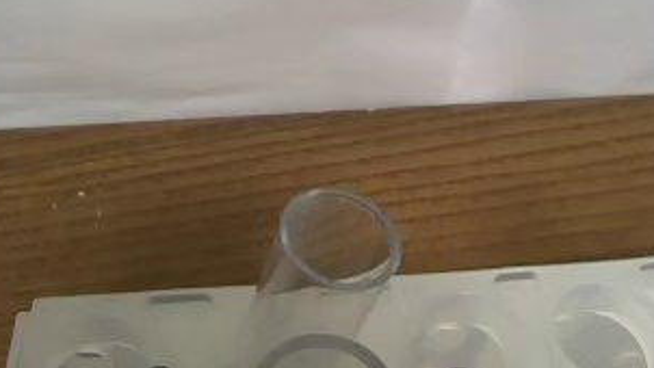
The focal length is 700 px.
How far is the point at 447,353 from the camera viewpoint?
0.445 feet

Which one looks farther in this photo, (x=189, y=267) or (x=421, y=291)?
(x=189, y=267)

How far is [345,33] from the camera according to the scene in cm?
27.1

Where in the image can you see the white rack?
(94,330)

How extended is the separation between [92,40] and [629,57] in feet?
0.72

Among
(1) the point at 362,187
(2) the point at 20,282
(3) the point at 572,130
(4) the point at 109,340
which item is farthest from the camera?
(3) the point at 572,130

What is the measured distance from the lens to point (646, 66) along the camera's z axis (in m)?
0.30

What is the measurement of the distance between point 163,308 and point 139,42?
0.15 metres

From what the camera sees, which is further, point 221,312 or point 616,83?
point 616,83

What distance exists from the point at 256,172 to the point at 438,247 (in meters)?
0.08

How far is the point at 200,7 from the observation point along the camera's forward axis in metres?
0.25

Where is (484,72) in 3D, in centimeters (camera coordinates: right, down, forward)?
(6.6, -4.7, 29.6)

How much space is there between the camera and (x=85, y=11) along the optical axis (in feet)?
0.82

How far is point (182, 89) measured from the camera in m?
0.28

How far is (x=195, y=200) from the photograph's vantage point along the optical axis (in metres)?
0.27

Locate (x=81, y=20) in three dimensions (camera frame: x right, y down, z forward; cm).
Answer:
(-9.0, -6.0, 25.1)

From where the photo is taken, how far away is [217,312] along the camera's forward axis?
0.14m
